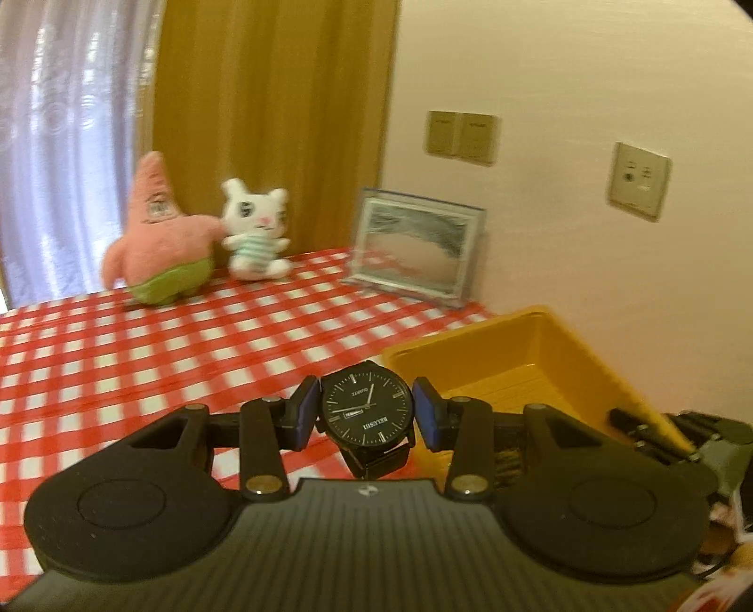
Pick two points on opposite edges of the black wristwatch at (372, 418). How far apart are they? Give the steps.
Physical size ≈ 3.2 cm
Endpoints: (328, 435), (412, 403)
Apparent size = √((412 - 328)² + (435 - 403)²) = 90 px
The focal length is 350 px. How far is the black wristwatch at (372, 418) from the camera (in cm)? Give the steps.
Depth = focal length × physical size / apparent size = 350 × 3.2 / 90 = 12.4 cm
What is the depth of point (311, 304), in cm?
56.2
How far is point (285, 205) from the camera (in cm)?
68.7
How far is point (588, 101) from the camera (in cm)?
37.2
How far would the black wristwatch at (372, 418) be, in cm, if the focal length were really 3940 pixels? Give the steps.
Depth = focal length × physical size / apparent size = 3940 × 3.2 / 90 = 140.1 cm
